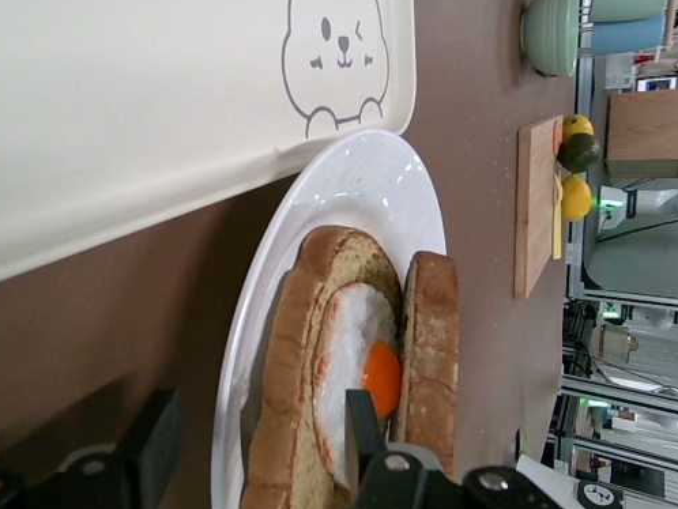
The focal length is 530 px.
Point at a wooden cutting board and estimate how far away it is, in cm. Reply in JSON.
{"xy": [537, 159], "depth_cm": 73.0}
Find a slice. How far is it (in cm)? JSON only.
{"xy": [430, 316], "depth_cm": 22.1}
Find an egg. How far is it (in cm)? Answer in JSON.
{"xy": [358, 339], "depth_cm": 23.2}
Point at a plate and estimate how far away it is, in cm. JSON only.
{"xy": [366, 183], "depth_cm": 25.5}
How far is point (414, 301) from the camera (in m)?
0.23
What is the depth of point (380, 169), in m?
0.26
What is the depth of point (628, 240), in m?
2.23
